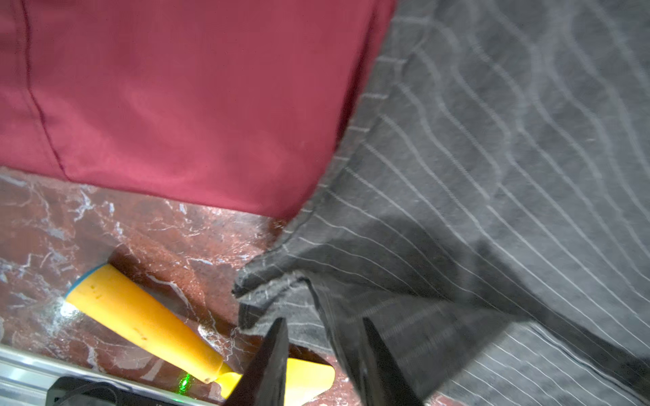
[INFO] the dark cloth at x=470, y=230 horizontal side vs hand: right
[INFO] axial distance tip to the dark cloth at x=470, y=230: 1.8 in
